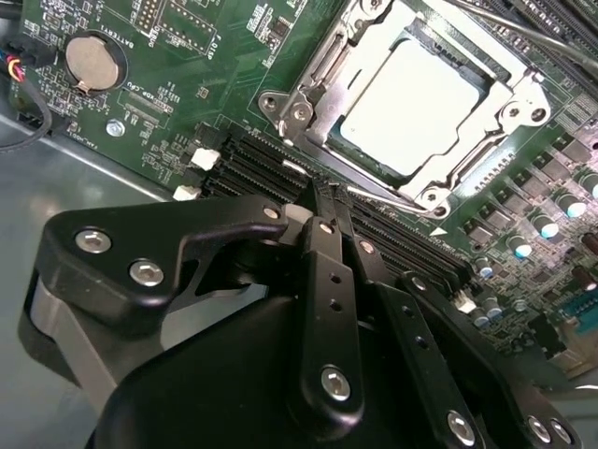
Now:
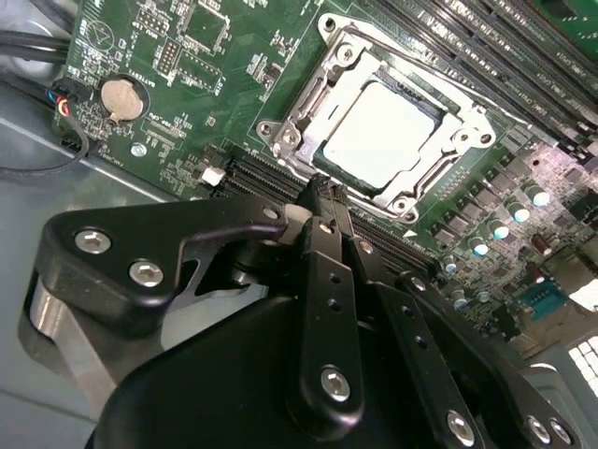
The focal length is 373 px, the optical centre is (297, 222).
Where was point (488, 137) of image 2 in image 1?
[541, 112]
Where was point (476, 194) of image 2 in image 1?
[521, 183]
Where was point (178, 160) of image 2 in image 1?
[164, 141]
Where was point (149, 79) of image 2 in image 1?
[125, 38]
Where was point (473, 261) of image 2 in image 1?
[510, 264]
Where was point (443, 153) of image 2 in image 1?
[486, 133]
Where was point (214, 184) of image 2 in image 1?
[206, 169]
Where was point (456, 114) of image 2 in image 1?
[506, 83]
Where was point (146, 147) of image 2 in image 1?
[124, 125]
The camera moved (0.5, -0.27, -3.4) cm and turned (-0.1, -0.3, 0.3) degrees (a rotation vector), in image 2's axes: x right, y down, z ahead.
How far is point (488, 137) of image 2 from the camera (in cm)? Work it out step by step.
In image 1: (541, 112)
Lens distortion: small
Without the rotation = (541, 112) rotated by (0.1, 0.3, -0.3) degrees = (543, 110)
Disparity in x = 543 − 488 = 55 px
Pixels from centre = 543 − 297 = 246 px
Depth = (focal length × move right − pixels from centre × move ahead) / disparity = (373 × 0.5 − 246 × (-3.4)) / 55 = (186.5 − (-836.4)) / 55 = 1022.9 / 55 = 18.6 cm
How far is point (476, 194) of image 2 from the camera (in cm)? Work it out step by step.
In image 1: (521, 183)
Lens distortion: small
Without the rotation = (521, 183) rotated by (0.1, 0.3, -0.3) degrees = (523, 181)
Disparity in x = 523 − 476 = 47 px
Pixels from centre = 523 − 297 = 226 px
Depth = (focal length × move right − pixels from centre × move ahead) / disparity = (373 × 0.5 − 226 × (-3.4)) / 47 = (186.5 − (-768.4)) / 47 = 954.9 / 47 = 20.3 cm
